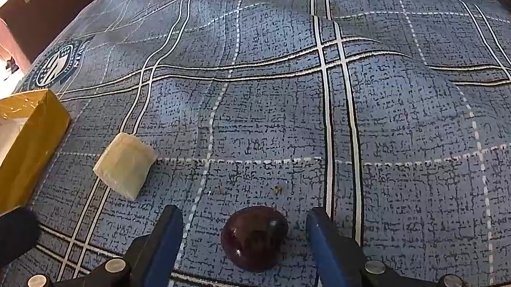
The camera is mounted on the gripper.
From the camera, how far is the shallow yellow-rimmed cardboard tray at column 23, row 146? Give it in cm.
18.3

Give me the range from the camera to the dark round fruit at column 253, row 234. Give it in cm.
10.8

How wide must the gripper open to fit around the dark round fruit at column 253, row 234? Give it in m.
0.025

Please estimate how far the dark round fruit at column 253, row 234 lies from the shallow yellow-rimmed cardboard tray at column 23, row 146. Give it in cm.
20.8

